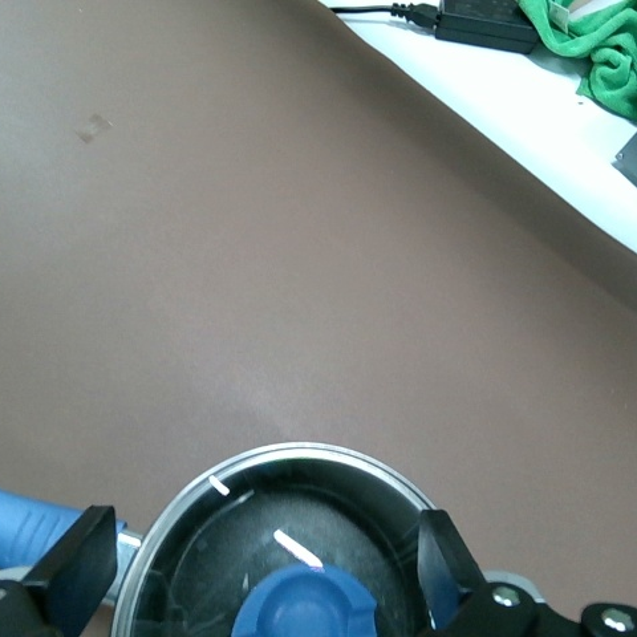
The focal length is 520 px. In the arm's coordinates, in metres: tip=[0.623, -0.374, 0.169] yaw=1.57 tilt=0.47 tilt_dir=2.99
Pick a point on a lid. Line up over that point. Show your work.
Lid: at (320, 510)
Spot straight below the gripper: (269, 523)
Offset right in the picture ≈ 0.026 m
Offset up in the picture ≈ 0.006 m
Picture right, in the arm's axes = (cos(yaw), sin(yaw)) = (cos(1.57), sin(1.57)) = (0.001, 1.000)
Picture up, in the arm's axes = (-sin(yaw), cos(yaw)) = (-1.000, 0.001)
Move = offset right × picture right + offset up × picture up = 0.026 × (0.001, 1.000) + 0.006 × (-1.000, 0.001) = (-0.006, 0.026) m
Goal = tip + move = (0.623, -0.374) + (-0.006, 0.026) = (0.617, -0.348) m
Distance to move = √((-0.006)² + 0.026²) = 0.027 m
Lined up to begin with (within 0.02 m)? 0.027 ≥ 0.02, so no
